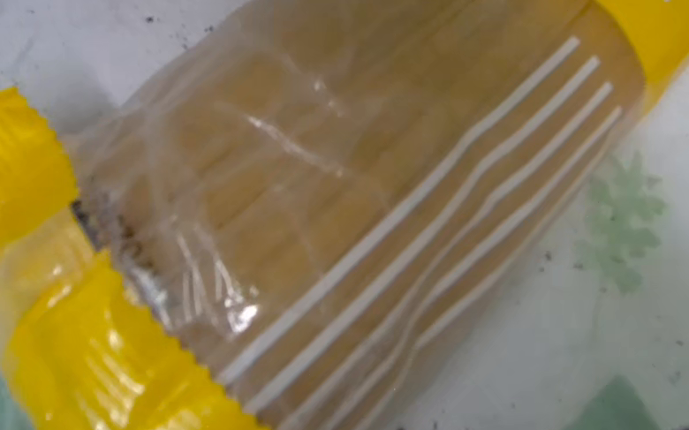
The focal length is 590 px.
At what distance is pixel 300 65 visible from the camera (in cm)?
10.5

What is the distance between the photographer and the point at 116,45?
0.14 m

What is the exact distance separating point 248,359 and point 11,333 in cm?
3.4

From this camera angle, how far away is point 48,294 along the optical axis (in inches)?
3.56

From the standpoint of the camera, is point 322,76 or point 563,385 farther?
point 563,385

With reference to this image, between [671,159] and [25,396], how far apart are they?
5.76 inches

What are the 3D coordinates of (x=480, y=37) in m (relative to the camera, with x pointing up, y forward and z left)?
(0.032, 0.111, -0.027)

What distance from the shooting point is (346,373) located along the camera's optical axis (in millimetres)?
95

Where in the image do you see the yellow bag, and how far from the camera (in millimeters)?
(419,133), 104 millimeters

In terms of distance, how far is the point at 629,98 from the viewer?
0.403 feet

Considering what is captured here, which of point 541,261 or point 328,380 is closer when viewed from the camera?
point 328,380

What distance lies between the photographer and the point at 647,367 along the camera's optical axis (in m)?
0.13

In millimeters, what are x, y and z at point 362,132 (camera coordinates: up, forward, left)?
(14, 103, -3)

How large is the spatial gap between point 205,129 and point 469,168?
0.05 meters

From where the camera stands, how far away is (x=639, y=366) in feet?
0.44

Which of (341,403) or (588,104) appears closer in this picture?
(341,403)

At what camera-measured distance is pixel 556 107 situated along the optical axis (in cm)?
11.4

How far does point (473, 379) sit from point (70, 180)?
8.5 cm
